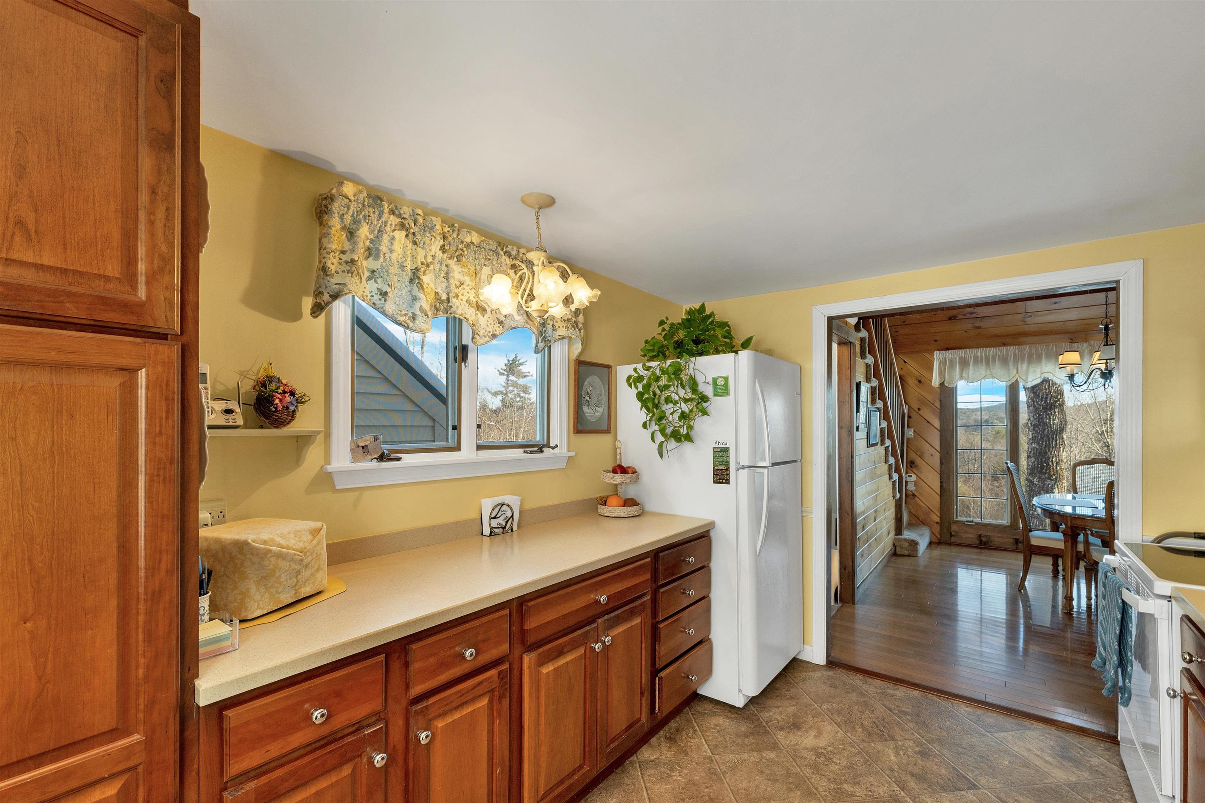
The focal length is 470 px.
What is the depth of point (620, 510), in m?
2.530
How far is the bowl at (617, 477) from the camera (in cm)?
263.1
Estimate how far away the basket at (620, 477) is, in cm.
263.1
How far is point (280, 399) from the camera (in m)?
1.370
